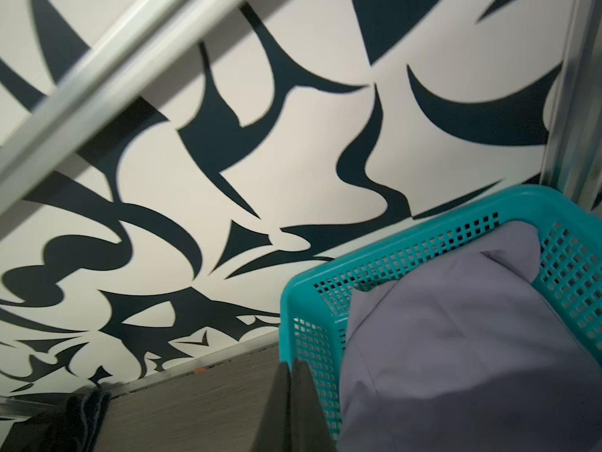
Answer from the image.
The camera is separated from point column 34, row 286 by 13.9 inches.
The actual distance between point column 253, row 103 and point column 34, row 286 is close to 16.0 inches.
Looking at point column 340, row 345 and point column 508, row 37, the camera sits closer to point column 508, row 37.
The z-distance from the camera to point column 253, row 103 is 8.6 inches.
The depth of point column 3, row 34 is 6.6 inches.
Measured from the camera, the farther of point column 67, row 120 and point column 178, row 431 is point column 178, row 431.
